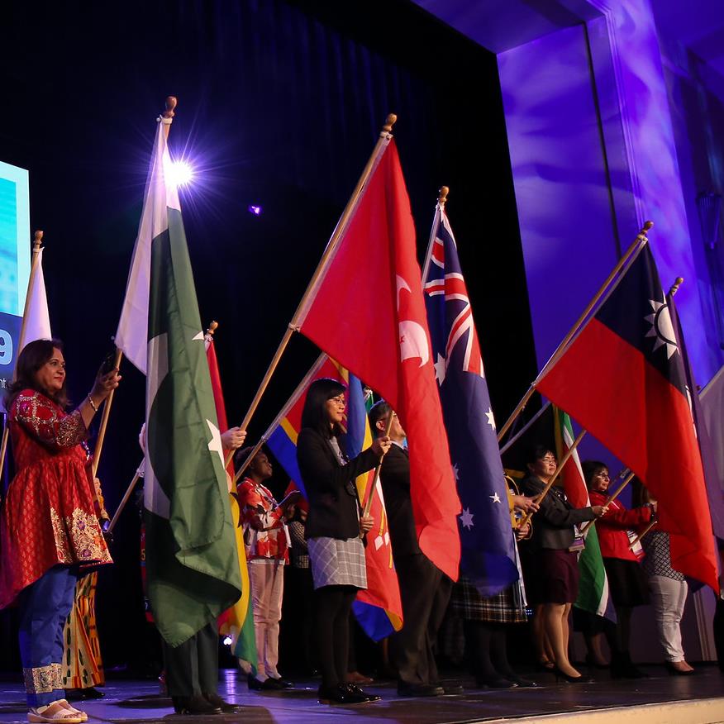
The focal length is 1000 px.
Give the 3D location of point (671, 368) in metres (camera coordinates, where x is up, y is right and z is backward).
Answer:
(-0.03, 1.51, -4.87)

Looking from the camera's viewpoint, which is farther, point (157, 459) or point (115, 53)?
point (115, 53)

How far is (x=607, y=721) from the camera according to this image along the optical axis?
10.8 ft

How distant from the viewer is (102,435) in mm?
3939

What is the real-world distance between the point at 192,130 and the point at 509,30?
324 centimetres

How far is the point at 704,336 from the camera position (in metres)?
8.34

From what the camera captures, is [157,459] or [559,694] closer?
[157,459]

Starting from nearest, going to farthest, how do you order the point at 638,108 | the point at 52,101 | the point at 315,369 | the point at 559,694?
the point at 559,694, the point at 315,369, the point at 52,101, the point at 638,108

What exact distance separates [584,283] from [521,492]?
10.7ft

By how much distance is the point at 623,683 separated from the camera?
16.5 ft

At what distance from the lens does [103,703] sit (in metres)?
4.62

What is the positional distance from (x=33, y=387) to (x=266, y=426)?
17.6 ft

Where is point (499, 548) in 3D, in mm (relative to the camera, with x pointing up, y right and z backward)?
(-770, 569, -4125)

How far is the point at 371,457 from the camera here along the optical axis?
13.2 feet

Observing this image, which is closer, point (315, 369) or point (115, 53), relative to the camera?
point (315, 369)

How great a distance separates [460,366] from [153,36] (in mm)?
4405

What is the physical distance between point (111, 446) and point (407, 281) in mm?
4360

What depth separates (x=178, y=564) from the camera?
3398mm

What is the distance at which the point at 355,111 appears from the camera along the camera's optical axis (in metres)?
8.86

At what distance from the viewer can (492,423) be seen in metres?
4.47

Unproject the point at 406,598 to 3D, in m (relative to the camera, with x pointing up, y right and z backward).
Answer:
(-1.05, 0.20, -4.43)

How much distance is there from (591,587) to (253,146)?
14.8 feet

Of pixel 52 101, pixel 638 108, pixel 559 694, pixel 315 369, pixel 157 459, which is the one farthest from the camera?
pixel 638 108
